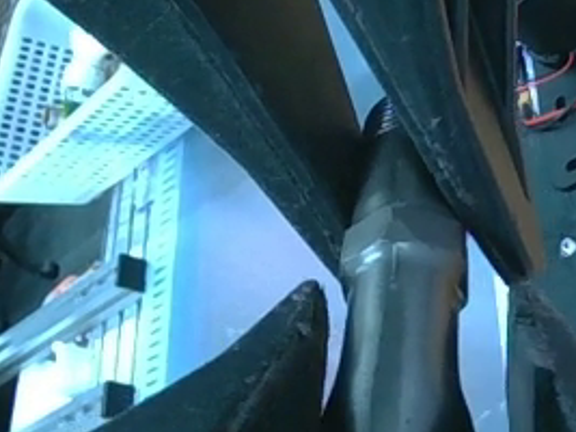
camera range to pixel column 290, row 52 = 15 centimeters
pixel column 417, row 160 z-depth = 15 centimeters
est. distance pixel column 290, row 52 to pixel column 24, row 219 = 355 centimeters
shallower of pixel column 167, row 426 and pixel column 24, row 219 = Pixel column 167, row 426
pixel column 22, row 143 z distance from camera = 98 centimeters
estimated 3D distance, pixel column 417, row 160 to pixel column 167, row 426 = 7 centimeters
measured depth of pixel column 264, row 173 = 14 centimeters
